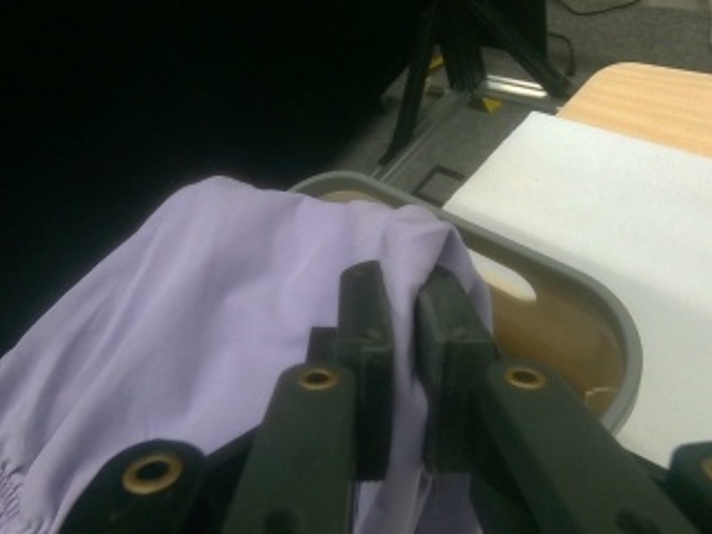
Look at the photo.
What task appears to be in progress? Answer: The gripper appears to be moving a piece of fabric at a container.
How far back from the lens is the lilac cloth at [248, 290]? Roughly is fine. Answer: about 16 centimeters
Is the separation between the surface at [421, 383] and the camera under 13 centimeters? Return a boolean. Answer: true
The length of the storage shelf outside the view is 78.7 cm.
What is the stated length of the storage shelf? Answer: 78.7 cm
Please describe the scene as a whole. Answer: In the foreground, a dark gripper with brass-coloured fittings pinches a piece of lilac fabric that spreads towards the left. Behind it is an open container with a grey rim and an oval opening in its side, next to a white surface and a light wood-toned surface. A grey floor and dark frame parts are visible in the background, and the upper left is very dark.
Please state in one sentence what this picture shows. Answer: A dark two-fingered gripper holds a lilac cloth in front of a grey-rimmed container beside a white surface.
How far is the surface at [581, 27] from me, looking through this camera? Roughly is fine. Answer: about 145 centimeters
